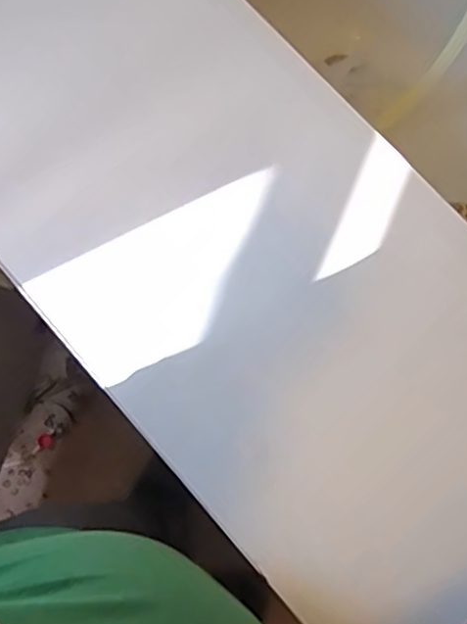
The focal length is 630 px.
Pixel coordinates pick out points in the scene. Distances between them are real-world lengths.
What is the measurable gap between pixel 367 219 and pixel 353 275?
4.8cm

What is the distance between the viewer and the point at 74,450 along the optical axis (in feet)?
4.441

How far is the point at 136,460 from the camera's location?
1.347m

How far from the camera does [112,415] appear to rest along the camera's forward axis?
53.20 inches

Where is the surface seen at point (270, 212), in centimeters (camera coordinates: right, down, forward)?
(3.1, -8.2, 50.0)

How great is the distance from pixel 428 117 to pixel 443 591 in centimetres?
52.0

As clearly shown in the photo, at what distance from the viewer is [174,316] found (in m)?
0.495

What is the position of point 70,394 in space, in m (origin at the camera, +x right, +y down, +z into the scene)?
(-0.350, 0.172, 1.379)

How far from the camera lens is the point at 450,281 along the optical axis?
49.5 centimetres

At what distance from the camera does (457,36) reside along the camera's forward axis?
2.193 feet

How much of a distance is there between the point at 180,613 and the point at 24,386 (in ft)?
3.251

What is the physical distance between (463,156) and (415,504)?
17.39 inches

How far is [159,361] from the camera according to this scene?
0.489 meters

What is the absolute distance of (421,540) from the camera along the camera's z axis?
18.88 inches

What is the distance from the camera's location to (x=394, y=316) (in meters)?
0.497

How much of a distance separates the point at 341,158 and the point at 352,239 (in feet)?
0.244

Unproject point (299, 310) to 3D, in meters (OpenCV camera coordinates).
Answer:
(0.053, -0.003, 0.496)
